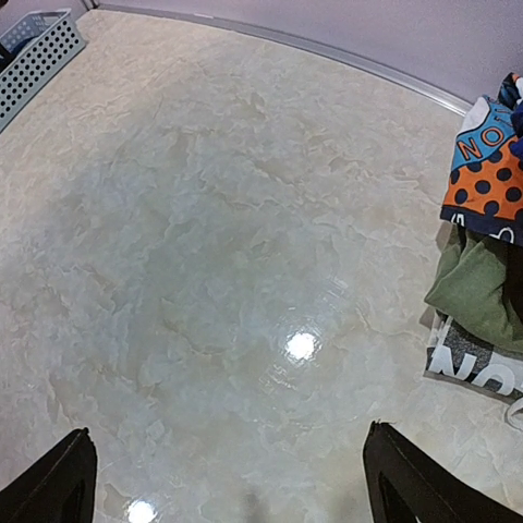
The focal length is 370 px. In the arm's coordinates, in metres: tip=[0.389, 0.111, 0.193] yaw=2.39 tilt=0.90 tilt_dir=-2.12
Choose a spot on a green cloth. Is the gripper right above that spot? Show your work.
Green cloth: pixel (465, 293)
Going straight down, the gripper lands at: (291, 433)
Error right in the picture ~ 0.131 m
Error up in the picture ~ 0.077 m
Picture right, in the arm's axes = (cos(yaw), sin(yaw)) = (cos(2.39), sin(2.39)) = (-0.731, 0.683)
Picture up, in the arm's axes = (-sin(yaw), cos(yaw)) = (-0.683, -0.731)
Move = error right * picture right + error up * picture up = 0.131 * (-0.731, 0.683) + 0.077 * (-0.683, -0.731) = (-0.148, 0.033) m
Target = tip + move = (0.389, 0.111) + (-0.148, 0.033) = (0.241, 0.144) m
Distance to move = sqrt((-0.148)**2 + 0.033**2) = 0.152 m
Lined up (within 0.02 m)? 0.152 >= 0.02, so no
